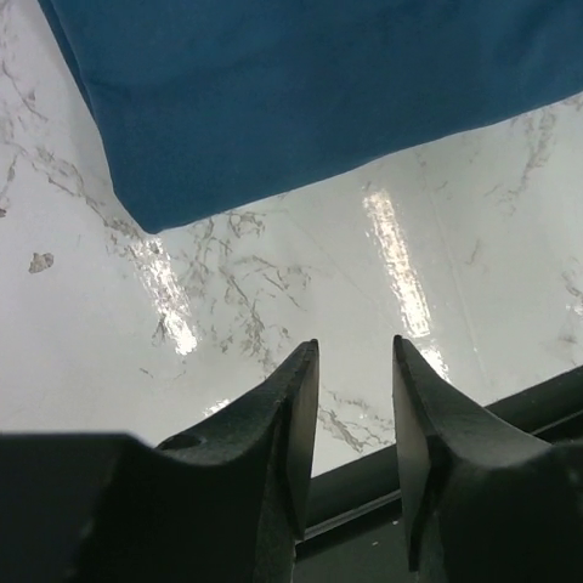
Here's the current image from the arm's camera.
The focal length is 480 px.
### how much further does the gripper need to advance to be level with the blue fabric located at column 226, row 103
8.8 centimetres.

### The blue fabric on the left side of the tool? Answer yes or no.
Yes.

